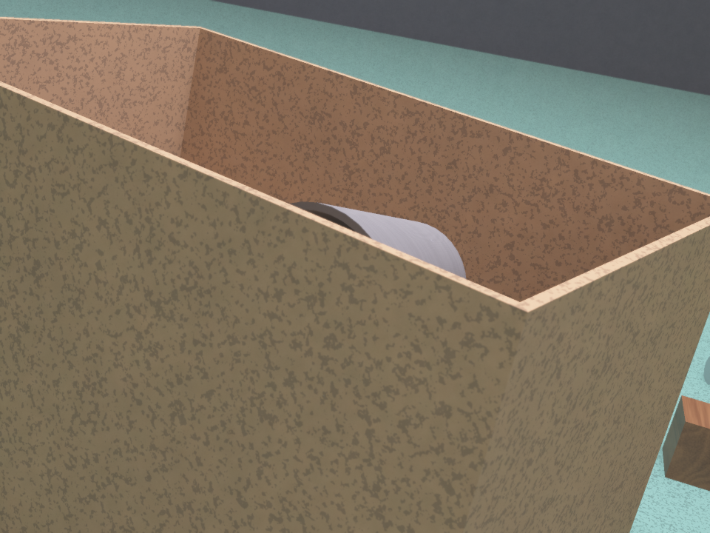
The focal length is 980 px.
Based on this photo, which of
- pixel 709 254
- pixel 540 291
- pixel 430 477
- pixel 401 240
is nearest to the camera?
pixel 430 477

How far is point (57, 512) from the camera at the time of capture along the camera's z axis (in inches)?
16.60

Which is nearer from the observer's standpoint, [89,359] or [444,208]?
[89,359]

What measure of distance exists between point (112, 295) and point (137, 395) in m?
0.040

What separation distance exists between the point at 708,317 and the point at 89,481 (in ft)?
2.586

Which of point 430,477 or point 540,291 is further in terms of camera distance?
point 540,291

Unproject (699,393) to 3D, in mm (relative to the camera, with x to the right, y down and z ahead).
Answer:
(292, 108, 830)

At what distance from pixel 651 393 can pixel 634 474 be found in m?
0.061

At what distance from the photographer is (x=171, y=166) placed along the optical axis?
1.144 feet

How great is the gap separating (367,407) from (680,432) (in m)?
0.420

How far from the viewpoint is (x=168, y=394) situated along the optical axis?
0.369 m

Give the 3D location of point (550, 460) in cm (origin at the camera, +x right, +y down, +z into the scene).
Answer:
(7.2, 7.1, 35.7)

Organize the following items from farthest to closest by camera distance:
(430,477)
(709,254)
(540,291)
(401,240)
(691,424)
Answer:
(691,424) > (540,291) > (709,254) > (401,240) > (430,477)

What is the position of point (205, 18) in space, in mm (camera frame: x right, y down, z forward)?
(-367, -610, 2404)

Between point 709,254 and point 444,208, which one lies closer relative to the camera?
point 709,254

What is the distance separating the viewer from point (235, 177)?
67.1 centimetres

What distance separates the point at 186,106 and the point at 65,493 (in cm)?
33.9

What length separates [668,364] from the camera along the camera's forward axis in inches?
18.47

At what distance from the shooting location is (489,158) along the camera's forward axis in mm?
559

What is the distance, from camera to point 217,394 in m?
0.354

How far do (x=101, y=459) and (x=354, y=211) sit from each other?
0.480ft

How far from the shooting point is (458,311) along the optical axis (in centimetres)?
29.1

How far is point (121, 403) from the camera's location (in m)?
0.386
